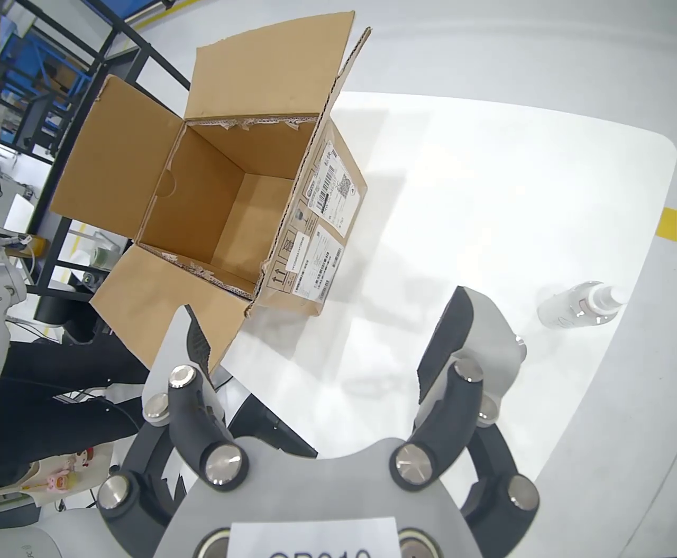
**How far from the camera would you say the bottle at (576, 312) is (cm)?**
about 22.0 centimetres

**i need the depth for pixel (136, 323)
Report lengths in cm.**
about 32.5 centimetres

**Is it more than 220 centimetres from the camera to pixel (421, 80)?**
no

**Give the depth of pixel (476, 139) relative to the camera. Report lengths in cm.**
about 36.9 centimetres

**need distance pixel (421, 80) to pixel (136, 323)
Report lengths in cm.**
about 145.6 centimetres

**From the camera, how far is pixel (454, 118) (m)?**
about 0.388 metres

